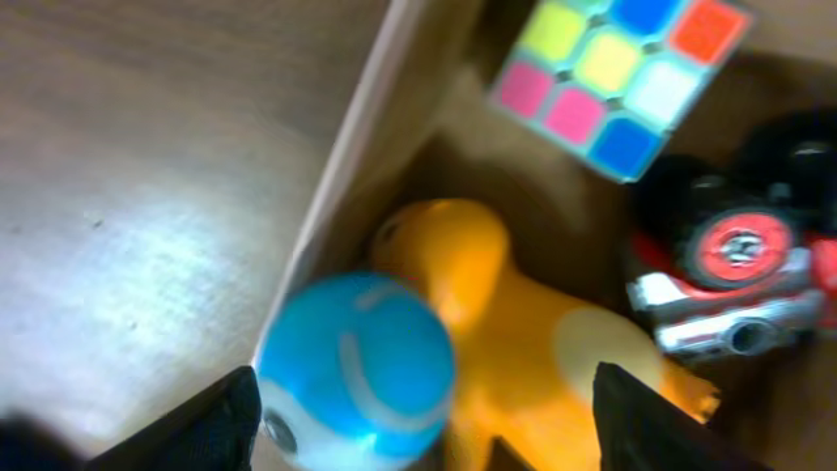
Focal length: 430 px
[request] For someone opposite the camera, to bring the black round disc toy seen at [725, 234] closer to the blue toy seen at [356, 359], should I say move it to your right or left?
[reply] right
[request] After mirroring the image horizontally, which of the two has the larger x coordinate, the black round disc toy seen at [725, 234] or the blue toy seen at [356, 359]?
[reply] the blue toy
